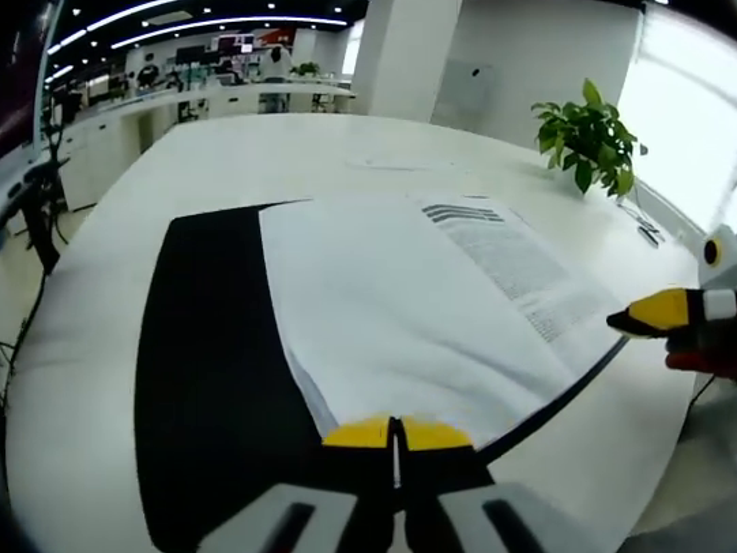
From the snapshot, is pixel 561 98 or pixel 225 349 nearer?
pixel 225 349

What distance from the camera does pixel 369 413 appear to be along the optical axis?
0.148 metres

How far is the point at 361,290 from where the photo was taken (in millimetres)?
224

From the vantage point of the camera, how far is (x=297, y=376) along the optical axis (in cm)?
16.2

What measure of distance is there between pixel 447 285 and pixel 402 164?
13.80 inches

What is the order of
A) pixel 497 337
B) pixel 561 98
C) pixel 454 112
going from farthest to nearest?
pixel 454 112, pixel 561 98, pixel 497 337

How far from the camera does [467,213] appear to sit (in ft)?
1.183

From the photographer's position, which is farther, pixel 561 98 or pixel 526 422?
pixel 561 98

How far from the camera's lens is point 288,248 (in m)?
0.257

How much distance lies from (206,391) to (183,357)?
0.106 feet

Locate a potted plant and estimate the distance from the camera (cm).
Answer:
[589, 134], 58.8 cm

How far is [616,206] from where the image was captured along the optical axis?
0.833m

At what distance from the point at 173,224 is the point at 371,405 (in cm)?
28.7

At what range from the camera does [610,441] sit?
0.434 ft

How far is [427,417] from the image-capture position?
0.484ft

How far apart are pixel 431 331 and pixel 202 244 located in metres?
0.226

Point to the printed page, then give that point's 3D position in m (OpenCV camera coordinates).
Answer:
(514, 266), at (0.154, -0.012, 0.277)

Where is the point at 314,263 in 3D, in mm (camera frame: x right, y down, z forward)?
(-47, -11, 245)

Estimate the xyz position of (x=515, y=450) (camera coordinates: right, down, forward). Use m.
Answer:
(0.089, 0.108, 0.136)
